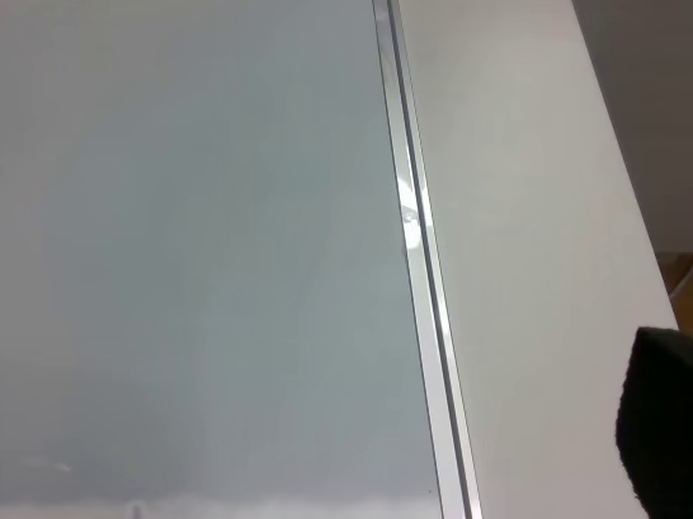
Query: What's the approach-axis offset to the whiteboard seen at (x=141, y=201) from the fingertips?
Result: 305 mm
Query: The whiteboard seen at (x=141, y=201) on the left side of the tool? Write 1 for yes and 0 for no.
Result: 1
